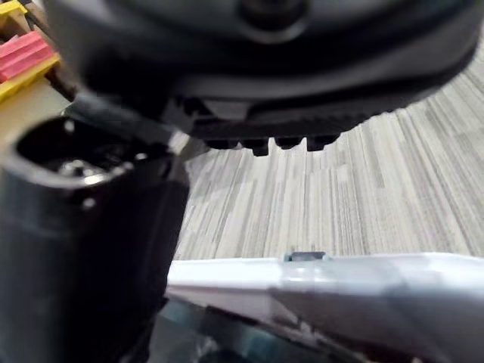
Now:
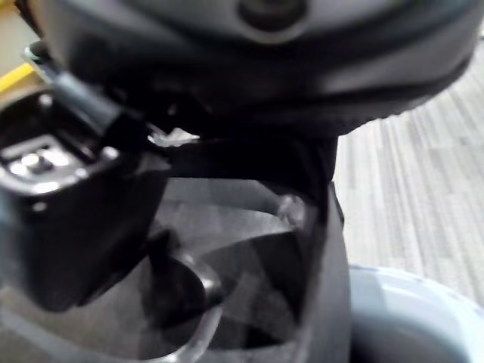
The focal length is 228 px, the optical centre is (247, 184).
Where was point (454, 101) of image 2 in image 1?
[471, 83]
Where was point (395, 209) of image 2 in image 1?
[432, 203]
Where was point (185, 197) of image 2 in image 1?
hidden
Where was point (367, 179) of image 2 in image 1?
[394, 176]
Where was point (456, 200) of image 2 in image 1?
out of view
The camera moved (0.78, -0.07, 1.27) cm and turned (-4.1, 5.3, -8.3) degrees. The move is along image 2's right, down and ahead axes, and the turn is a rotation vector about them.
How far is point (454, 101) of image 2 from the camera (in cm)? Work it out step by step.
In image 1: (471, 83)
Lens distortion: small
With the camera's turn undone = (471, 83) rotated by (4.1, -5.3, 8.3) degrees = (451, 103)
Disparity in x = 451 − 454 = -3 px, too small to triangulate
Depth by eye ≈ 87.2 cm
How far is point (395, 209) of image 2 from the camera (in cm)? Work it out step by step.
In image 1: (432, 203)
Lens distortion: small
With the camera's turn undone = (432, 203) rotated by (4.1, -5.3, 8.3) degrees = (395, 209)
Disparity in x = 395 − 395 = 0 px, too small to triangulate
Depth by eye ≈ 72.0 cm
